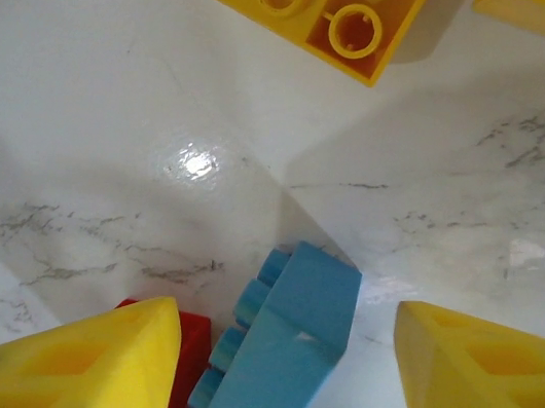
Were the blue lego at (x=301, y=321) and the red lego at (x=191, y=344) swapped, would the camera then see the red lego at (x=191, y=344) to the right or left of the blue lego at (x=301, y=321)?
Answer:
Right.
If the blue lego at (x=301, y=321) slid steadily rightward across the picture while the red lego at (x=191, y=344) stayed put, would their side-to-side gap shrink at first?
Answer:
No.
